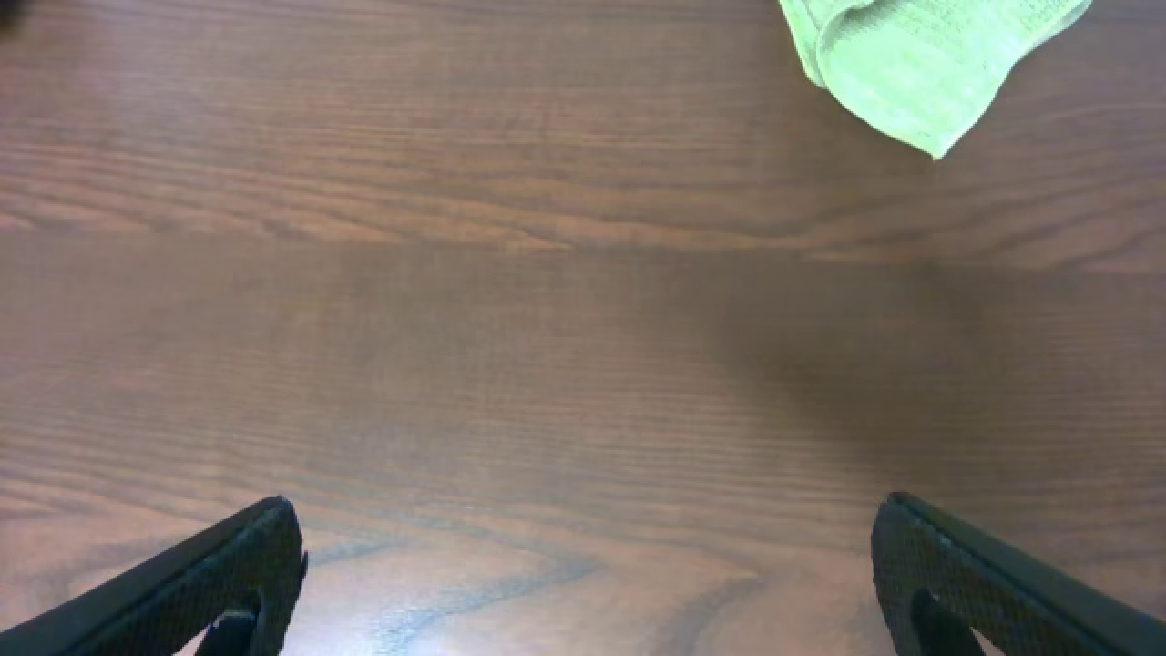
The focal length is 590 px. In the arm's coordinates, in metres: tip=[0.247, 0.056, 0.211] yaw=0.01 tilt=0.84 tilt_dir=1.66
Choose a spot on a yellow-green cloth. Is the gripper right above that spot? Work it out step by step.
Yellow-green cloth: pixel (913, 57)
Spot straight below the gripper: (616, 567)
Gap right in the image ≈ 0.187 m
Gap up in the image ≈ 0.285 m
Image right, in the arm's axes = (cos(yaw), sin(yaw)) = (cos(0.01), sin(0.01)) = (1.000, 0.010)
Image up, in the arm's axes = (-sin(yaw), cos(yaw)) = (-0.010, 1.000)
Move = gap right * image right + gap up * image up = 0.187 * (1.000, 0.010) + 0.285 * (-0.010, 1.000) = (0.184, 0.287) m
New position = tip + move = (0.247, 0.056) + (0.184, 0.287) = (0.431, 0.343) m
Length of the move = sqrt(0.184^2 + 0.287^2) = 0.341 m
Lined up (within 0.02 m)? 0.341 >= 0.02, so no
